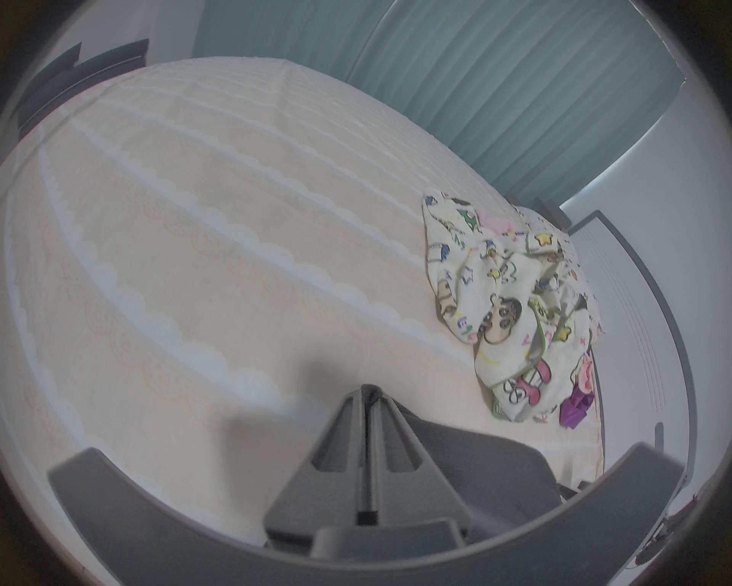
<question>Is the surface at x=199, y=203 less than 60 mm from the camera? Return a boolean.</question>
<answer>False</answer>
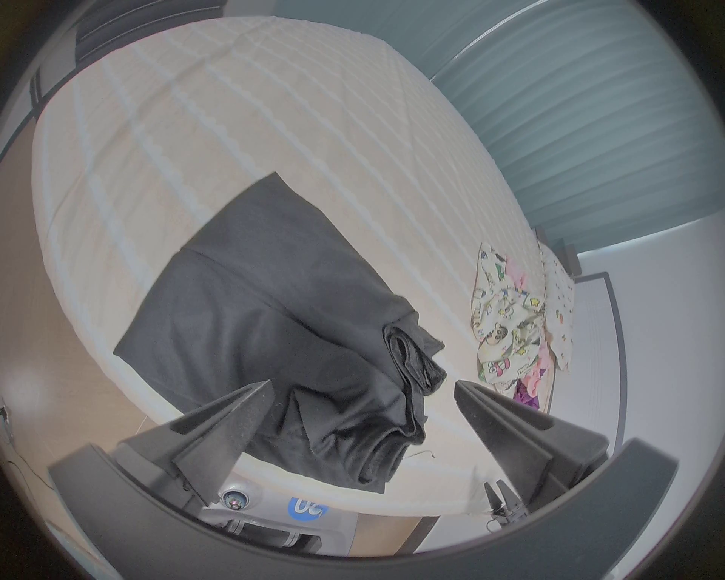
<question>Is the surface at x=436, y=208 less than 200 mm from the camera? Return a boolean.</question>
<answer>False</answer>
